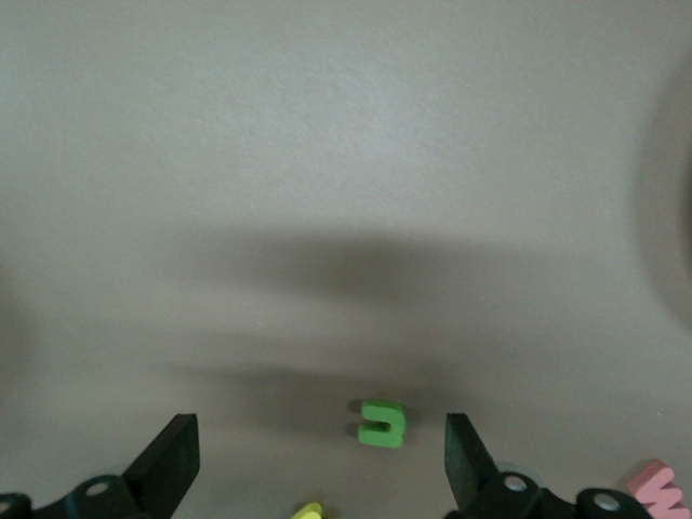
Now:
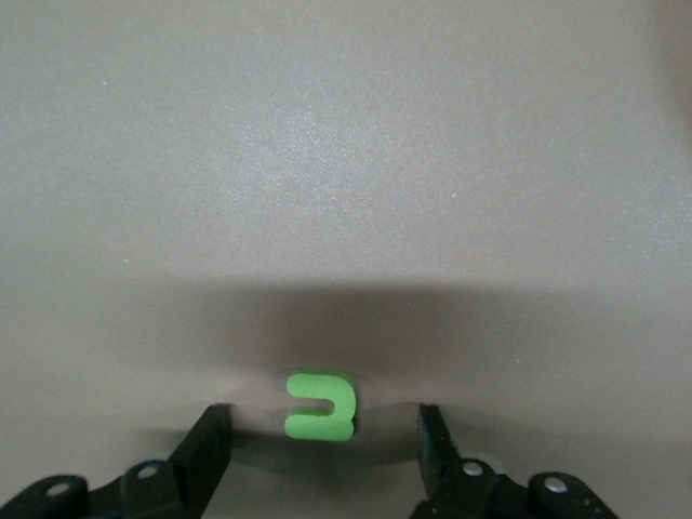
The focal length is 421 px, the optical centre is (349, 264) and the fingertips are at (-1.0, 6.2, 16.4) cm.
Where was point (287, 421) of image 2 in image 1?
[359, 433]
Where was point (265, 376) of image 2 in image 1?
[344, 400]
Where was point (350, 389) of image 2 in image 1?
[402, 416]
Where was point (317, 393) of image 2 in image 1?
[380, 418]
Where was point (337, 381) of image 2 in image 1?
[393, 411]
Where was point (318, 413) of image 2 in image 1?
[380, 429]
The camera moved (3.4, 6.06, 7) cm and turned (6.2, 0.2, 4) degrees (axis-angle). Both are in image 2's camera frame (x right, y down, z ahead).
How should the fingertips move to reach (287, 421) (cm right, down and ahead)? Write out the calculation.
Match in image 1: (359, 433)
Lens distortion: small
With the camera's turn undone = (359, 433) rotated by (-6.2, -0.2, -4) degrees = (372, 487)
Parallax in x = 372 - 287 = 85 px
Pixels from centre = 372 - 349 = 23 px
Depth = (focal length * move right - pixels from centre * move ahead) / parallax = (421 * 3.4 - 23 * 7) / 85 = (1431.4 - 161) / 85 = 1270.4 / 85 = 14.9 cm
Right of the camera = (x - centre x) * depth / focal length = (287 - 349) * 14.9 / 421 = -2.2 cm
Down from the camera = (y - centre y) * depth / focal length = (421 - 264) * 14.9 / 421 = 5.6 cm
From the fingertips = (right, down, depth) - fingertips = (-2.2, 5.6, 14.9) - (-1.0, 6.2, 16.4) = (-1.2, -0.6, -1.5) cm
Between the fingers? yes
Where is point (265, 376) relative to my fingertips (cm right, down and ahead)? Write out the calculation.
Match in image 1: (344, 400)
Lens distortion: small
With the camera's turn undone = (344, 400) rotated by (-6.2, -0.2, -4) degrees = (354, 452)
Parallax in x = 354 - 265 = 89 px
Pixels from centre = 354 - 349 = 5 px
Depth = (focal length * move right - pixels from centre * move ahead) / parallax = (421 * 3.4 - 5 * 7) / 89 = (1431.4 - 35) / 89 = 1396.4 / 89 = 15.7 cm
Right of the camera = (x - centre x) * depth / focal length = (265 - 349) * 15.7 / 421 = -3.1 cm
Down from the camera = (y - centre y) * depth / focal length = (376 - 264) * 15.7 / 421 = 4.2 cm
From the fingertips = (right, down, depth) - fingertips = (-3.1, 4.2, 15.7) - (-1.0, 6.2, 16.4) = (-2.1, -2.0, -0.7) cm
Between the fingers? no
